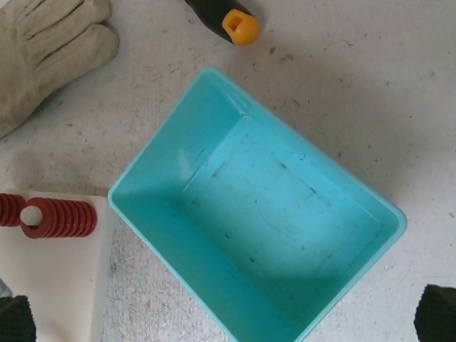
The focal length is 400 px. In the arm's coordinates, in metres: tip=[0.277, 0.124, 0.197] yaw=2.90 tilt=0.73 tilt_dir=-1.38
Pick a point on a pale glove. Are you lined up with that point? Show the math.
Pale glove: at (44, 41)
Where the gripper would land if it went straight down: (320, 271)
Gap right in the image: about -0.233 m
Gap up in the image: about 0.201 m
Image right, in the arm's axes = (cos(yaw), sin(yaw)) = (cos(2.90), sin(2.90)) = (-0.971, 0.239)
Image up, in the arm's axes = (-sin(yaw), cos(yaw)) = (-0.239, -0.971)
Move = gap right * image right + gap up * image up = -0.233 * (-0.971, 0.239) + 0.201 * (-0.239, -0.971) = (0.178, -0.251) m
Goal = tip + move = (0.277, 0.124) + (0.178, -0.251) = (0.455, -0.127) m
Distance to move = sqrt(0.178^2 + (-0.251)^2) = 0.308 m
Lined up (within 0.02 m)? 0.308 >= 0.02, so no
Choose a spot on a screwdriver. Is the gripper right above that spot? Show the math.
Screwdriver: at (222, 13)
Where the gripper would land if it went straight down: (320, 271)
Gap right in the image: about -0.056 m
Gap up in the image: about 0.183 m
Image right, in the arm's axes = (cos(yaw), sin(yaw)) = (cos(2.90), sin(2.90)) = (-0.971, 0.239)
Image up, in the arm's axes = (-sin(yaw), cos(yaw)) = (-0.239, -0.971)
Move = gap right * image right + gap up * image up = -0.056 * (-0.971, 0.239) + 0.183 * (-0.239, -0.971) = (0.011, -0.191) m
Goal = tip + move = (0.277, 0.124) + (0.011, -0.191) = (0.288, -0.067) m
Distance to move = sqrt(0.011^2 + (-0.191)^2) = 0.191 m
Lined up (within 0.02 m)? 0.191 >= 0.02, so no
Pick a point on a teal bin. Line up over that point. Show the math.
Teal bin: at (259, 222)
Where the gripper would land if it went straight down: (320, 271)
Gap right in the image: about -0.041 m
Gap up in the image: about 0.033 m
Image right, in the arm's axes = (cos(yaw), sin(yaw)) = (cos(2.90), sin(2.90)) = (-0.971, 0.239)
Image up, in the arm's axes = (-sin(yaw), cos(yaw)) = (-0.239, -0.971)
Move = gap right * image right + gap up * image up = -0.041 * (-0.971, 0.239) + 0.033 * (-0.239, -0.971) = (0.032, -0.042) m
Goal = tip + move = (0.277, 0.124) + (0.032, -0.042) = (0.309, 0.082) m
Distance to move = sqrt(0.032^2 + (-0.042)^2) = 0.053 m
Lined up before the move (within 0.02 m)? 0.053 >= 0.02, so no
